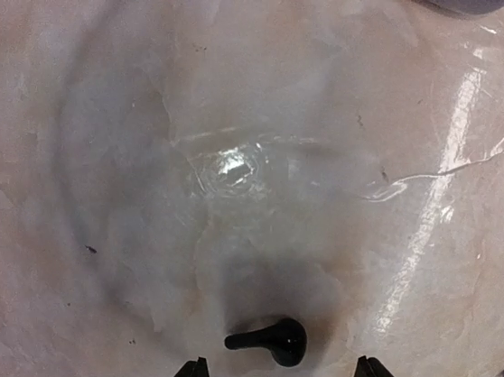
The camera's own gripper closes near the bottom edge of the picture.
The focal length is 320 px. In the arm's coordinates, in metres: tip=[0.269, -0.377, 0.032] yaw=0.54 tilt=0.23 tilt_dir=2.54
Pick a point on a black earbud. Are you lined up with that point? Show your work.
Black earbud: pixel (283, 338)
Spot straight below the gripper: (286, 337)
Error right in the image ≈ -0.001 m
Error up in the image ≈ 0.000 m
Image right, in the arm's axes = (cos(yaw), sin(yaw)) = (cos(0.54), sin(0.54)) = (0.858, 0.514)
Image up, in the arm's axes = (-sin(yaw), cos(yaw)) = (-0.514, 0.858)
Move = error right × image right + error up × image up = -0.001 × (0.858, 0.514) + 0.000 × (-0.514, 0.858) = (-0.001, -0.001) m
New position = tip + move = (0.269, -0.377) + (-0.001, -0.001) = (0.268, -0.378) m
Length of the move = √((-0.001)² + (-0.001)²) = 0.001 m
Lined up (within 0.02 m)? 0.001 < 0.02, so yes
